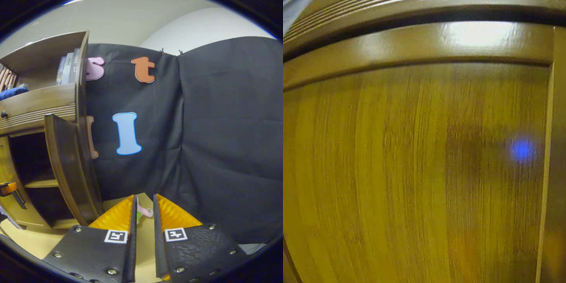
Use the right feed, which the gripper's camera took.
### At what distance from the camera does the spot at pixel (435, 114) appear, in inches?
about 5.4 inches

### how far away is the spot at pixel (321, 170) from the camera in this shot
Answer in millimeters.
about 165 millimeters

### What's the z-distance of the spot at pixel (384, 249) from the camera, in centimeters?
about 15.0 centimeters

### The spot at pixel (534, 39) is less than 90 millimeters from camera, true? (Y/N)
N

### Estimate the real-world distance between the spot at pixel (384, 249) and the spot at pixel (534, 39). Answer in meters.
about 0.179 meters

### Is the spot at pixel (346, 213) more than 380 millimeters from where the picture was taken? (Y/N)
N

